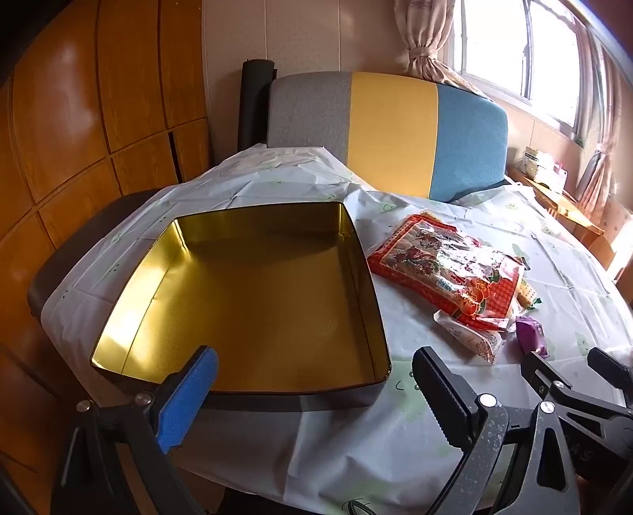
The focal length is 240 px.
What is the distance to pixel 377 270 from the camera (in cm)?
30.7

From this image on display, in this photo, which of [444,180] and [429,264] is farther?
[444,180]

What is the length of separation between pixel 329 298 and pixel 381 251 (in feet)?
0.325

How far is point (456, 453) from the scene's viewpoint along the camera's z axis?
0.140 metres

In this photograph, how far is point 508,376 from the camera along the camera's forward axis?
0.186 metres

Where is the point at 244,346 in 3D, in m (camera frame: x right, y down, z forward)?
(-0.071, 0.071, 0.234)

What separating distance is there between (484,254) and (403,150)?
2.572ft

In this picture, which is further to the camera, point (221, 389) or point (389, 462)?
point (221, 389)

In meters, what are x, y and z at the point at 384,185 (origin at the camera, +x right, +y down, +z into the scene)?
(0.299, -0.388, 0.962)

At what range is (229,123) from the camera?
3.872 ft

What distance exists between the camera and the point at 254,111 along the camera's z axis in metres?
0.960

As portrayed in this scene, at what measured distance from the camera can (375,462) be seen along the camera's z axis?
14.6 centimetres

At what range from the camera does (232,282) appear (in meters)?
0.304

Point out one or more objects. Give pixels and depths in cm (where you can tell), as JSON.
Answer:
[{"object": "clear white packet", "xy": [471, 337]}, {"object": "big red bag", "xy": [447, 269], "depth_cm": 26.5}, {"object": "purple packet", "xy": [532, 337]}, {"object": "open square tin", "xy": [253, 293], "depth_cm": 28.8}]

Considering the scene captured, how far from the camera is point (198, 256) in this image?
34.8 centimetres

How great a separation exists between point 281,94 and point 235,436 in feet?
3.878

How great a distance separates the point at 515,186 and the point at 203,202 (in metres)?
1.164

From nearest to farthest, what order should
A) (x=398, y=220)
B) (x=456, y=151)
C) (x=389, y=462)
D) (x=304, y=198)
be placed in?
(x=389, y=462), (x=398, y=220), (x=304, y=198), (x=456, y=151)
